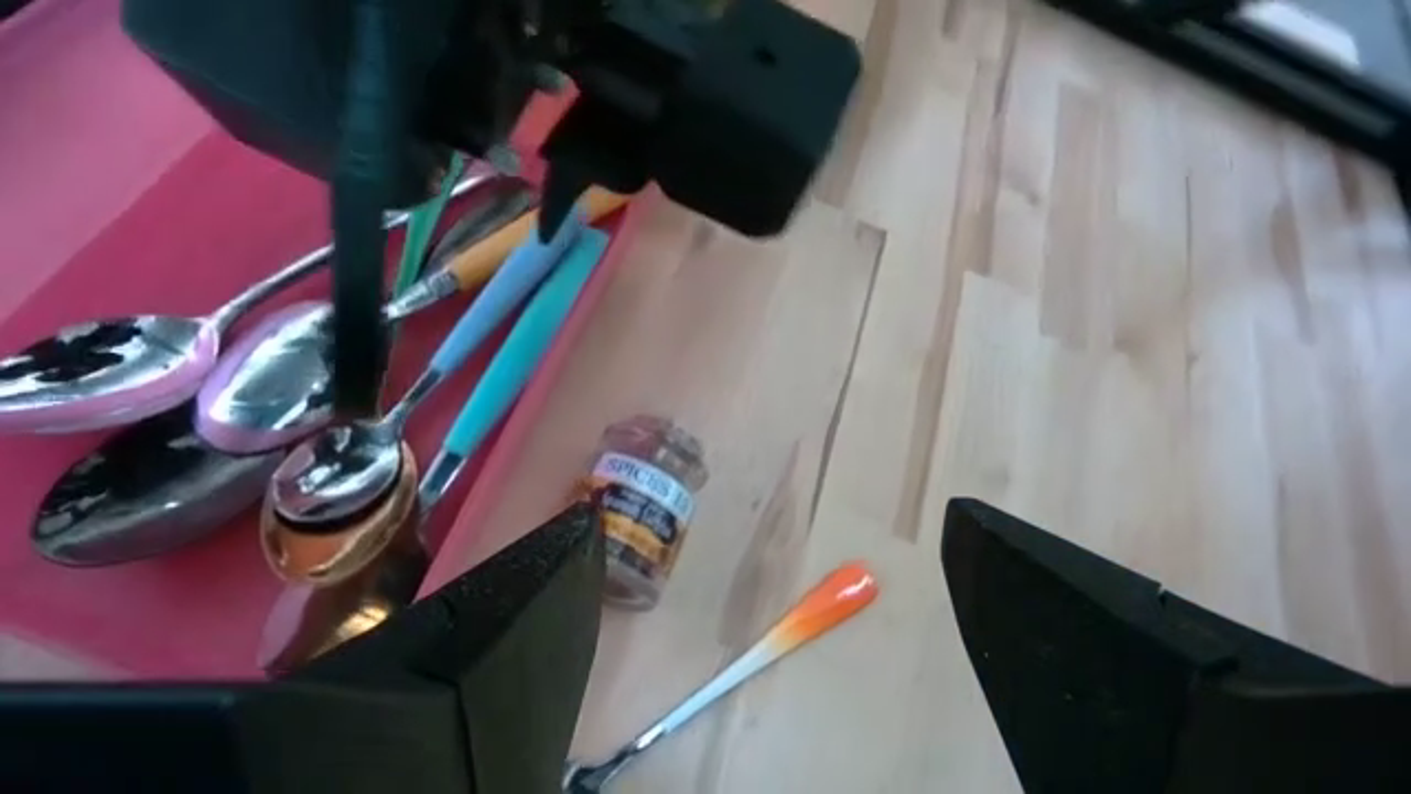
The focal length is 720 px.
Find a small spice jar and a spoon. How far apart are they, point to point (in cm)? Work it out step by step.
Small spice jar: pixel (649, 475), depth ≈ 22.4 cm
Spoon: pixel (115, 371), depth ≈ 21.2 cm
Offset in the image plane ≈ 16.3 cm
Depth offset = 22.4 − 21.2 = 1.2 cm
Distance = √(offset in the image plane² + depth offset²) = √(16.3² + 1.2²) = 16.3 cm
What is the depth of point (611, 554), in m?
0.211
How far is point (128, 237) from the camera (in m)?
0.255
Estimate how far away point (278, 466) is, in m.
0.219
